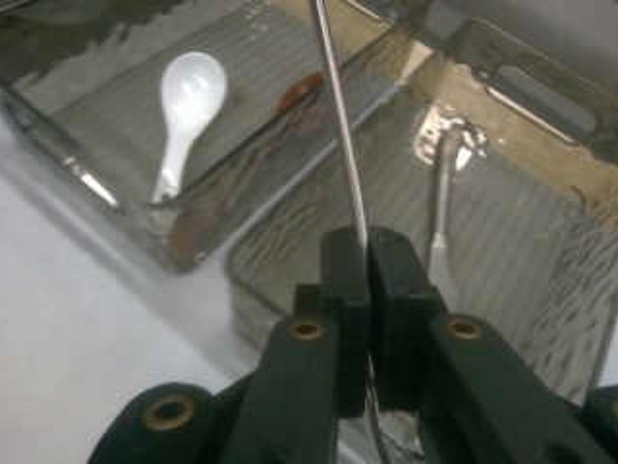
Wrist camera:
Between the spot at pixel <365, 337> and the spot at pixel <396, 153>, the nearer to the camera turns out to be the spot at pixel <365, 337>.
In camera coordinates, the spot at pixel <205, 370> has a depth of 8.8 in.
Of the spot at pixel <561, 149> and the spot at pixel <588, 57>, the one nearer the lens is the spot at pixel <561, 149>.
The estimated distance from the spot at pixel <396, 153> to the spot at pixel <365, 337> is 10.2 in.
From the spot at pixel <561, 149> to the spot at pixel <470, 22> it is 4.6 in.
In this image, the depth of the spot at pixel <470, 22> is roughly 11.6 in.
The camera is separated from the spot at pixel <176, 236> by 8.1 in.
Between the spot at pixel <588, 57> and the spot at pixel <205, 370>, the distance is 69.0 in.
